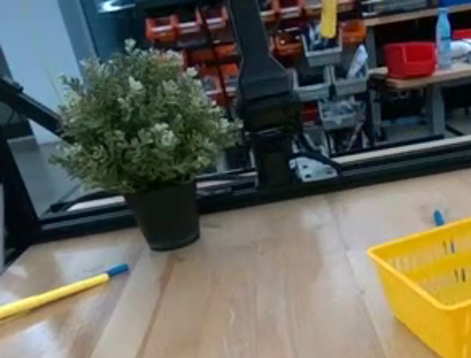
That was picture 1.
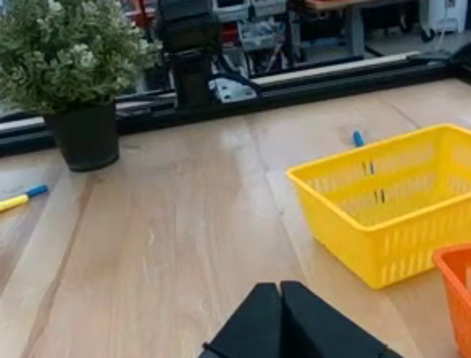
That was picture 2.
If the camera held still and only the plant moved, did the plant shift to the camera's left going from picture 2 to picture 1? no
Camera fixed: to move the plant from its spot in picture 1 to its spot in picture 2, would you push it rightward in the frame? no
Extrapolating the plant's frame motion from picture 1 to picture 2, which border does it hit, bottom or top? top
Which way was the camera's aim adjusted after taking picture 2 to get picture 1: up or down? up
